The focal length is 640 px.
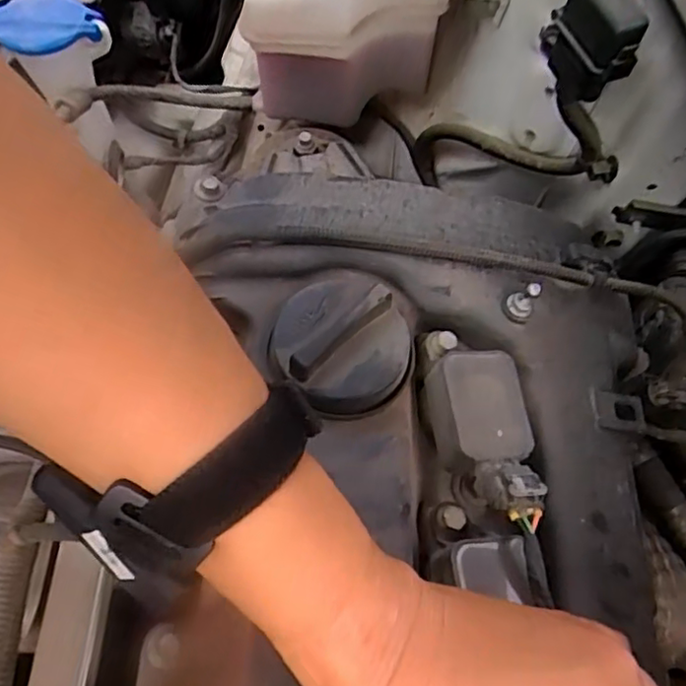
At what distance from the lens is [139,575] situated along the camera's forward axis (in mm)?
235

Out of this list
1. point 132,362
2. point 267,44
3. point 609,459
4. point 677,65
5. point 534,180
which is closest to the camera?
point 132,362

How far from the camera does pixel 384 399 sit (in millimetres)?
296

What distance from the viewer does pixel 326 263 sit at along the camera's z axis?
330 mm

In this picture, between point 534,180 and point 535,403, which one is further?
point 534,180

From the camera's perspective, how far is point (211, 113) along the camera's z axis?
60.1cm

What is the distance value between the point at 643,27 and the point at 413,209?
15.3 centimetres

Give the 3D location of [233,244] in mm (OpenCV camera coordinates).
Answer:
(-56, -50, 328)

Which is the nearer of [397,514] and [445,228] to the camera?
[397,514]

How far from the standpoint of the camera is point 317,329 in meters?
0.294

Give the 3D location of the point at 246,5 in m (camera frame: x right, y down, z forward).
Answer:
(-0.064, -0.226, 0.431)

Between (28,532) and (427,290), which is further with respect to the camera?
(427,290)

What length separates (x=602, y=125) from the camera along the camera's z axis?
44.9cm

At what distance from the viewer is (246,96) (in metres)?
0.536

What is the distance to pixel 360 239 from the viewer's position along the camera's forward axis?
0.331 meters

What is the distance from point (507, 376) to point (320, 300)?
0.096 meters

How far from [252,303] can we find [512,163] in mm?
280

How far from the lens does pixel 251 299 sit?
32.6cm

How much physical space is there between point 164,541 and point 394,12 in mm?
392

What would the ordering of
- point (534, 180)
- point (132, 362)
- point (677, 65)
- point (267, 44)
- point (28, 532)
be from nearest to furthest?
point (132, 362)
point (28, 532)
point (677, 65)
point (267, 44)
point (534, 180)

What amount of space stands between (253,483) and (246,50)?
526mm

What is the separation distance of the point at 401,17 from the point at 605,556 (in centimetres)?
37.1

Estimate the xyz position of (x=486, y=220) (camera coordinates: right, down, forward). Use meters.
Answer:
(0.081, -0.069, 0.363)
